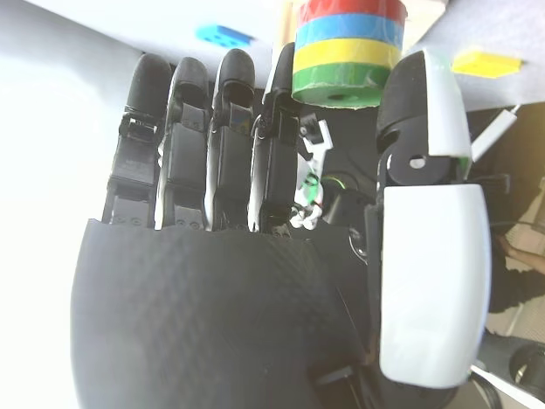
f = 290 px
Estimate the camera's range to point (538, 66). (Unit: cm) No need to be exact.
About 26 centimeters
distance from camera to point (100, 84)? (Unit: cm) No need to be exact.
About 44 centimeters
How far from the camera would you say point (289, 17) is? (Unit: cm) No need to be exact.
About 19 centimeters
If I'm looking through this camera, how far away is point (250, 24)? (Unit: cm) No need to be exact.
About 28 centimeters
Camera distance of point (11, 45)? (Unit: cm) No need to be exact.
About 32 centimeters
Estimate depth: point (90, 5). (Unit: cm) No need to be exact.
About 28 centimeters
